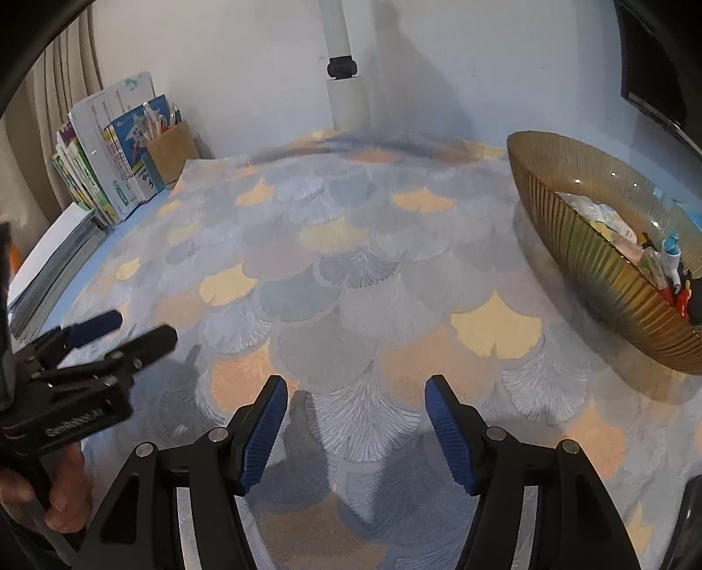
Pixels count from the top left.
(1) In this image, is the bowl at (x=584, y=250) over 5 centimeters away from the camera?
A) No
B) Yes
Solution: B) Yes
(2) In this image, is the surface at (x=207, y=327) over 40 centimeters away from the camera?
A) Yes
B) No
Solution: B) No
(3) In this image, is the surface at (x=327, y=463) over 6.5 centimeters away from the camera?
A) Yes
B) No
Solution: A) Yes
